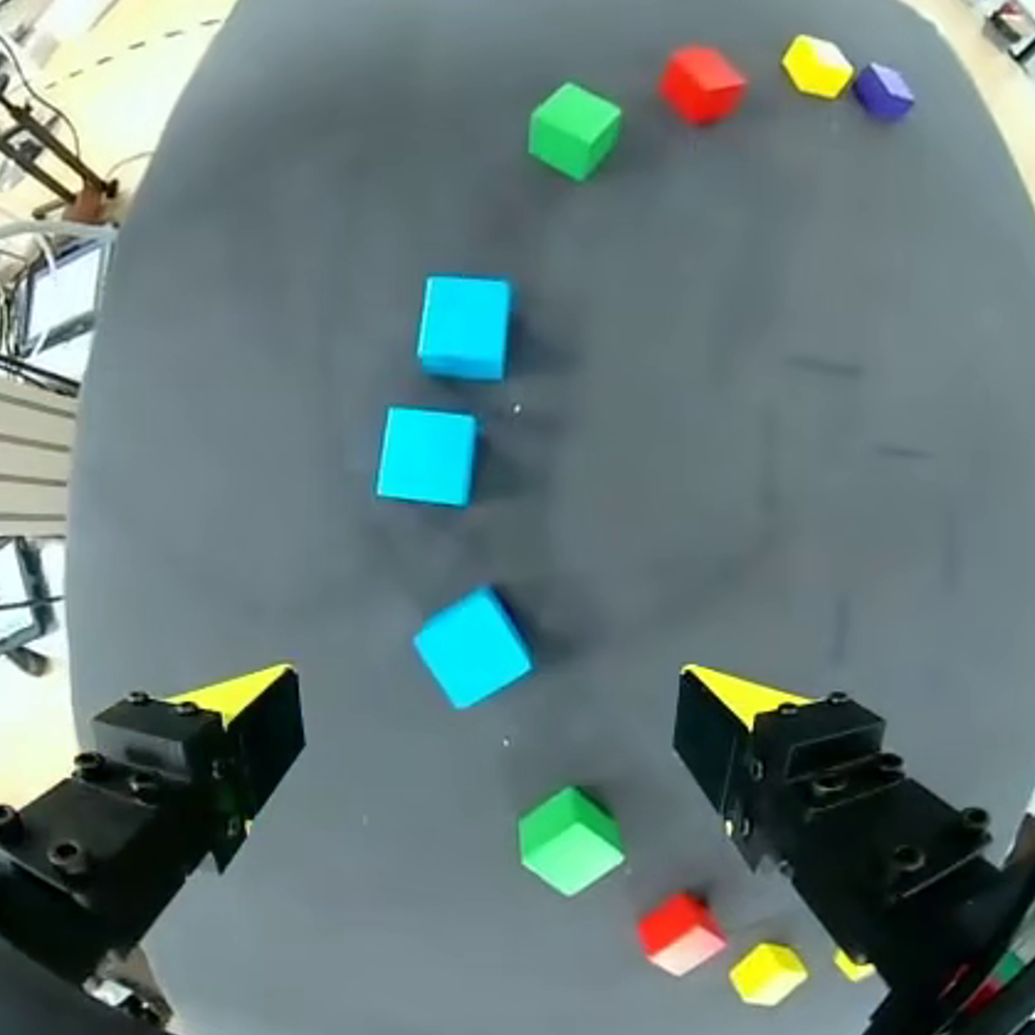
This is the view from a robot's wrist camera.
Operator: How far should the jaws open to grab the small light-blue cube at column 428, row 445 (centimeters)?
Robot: 3
